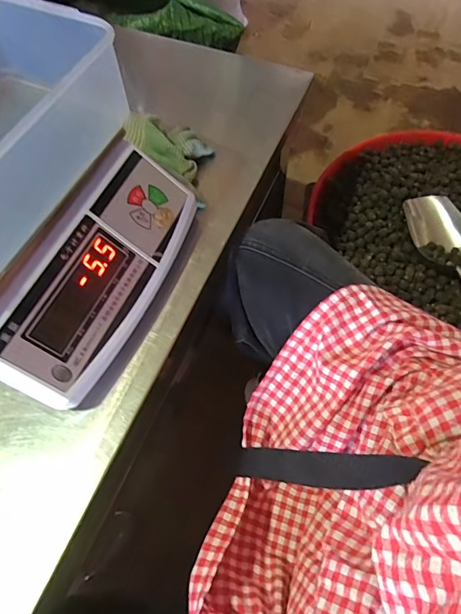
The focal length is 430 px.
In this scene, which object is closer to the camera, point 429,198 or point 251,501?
point 251,501

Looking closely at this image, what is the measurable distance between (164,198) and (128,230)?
0.190 ft

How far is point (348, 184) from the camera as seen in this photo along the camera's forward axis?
85.7cm

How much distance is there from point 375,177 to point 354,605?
0.771 metres

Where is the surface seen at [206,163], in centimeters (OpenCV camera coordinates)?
(-3.2, -19.0, 56.2)

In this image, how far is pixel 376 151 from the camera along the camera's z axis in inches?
35.51

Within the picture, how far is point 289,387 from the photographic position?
0.493m

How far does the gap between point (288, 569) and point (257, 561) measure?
1.30 inches

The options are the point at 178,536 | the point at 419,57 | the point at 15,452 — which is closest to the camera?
the point at 15,452

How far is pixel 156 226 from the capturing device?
17.98 inches

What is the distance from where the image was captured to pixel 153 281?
1.487 feet

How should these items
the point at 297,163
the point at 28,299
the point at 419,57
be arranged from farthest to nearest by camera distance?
the point at 419,57, the point at 297,163, the point at 28,299

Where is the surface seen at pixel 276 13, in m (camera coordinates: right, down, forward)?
(0.199, -1.259, 1.804)

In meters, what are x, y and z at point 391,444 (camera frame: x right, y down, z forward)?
(0.137, 0.117, 0.363)

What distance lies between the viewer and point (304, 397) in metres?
0.483

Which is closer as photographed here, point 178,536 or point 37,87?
point 37,87

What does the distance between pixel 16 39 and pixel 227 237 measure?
0.984 ft

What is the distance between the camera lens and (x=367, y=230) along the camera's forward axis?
0.808 meters

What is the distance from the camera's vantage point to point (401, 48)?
1.653 metres

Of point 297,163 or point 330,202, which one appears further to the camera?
point 297,163

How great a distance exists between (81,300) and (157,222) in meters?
0.119

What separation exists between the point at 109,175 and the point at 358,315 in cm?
30.0

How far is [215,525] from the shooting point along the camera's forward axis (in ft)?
1.403
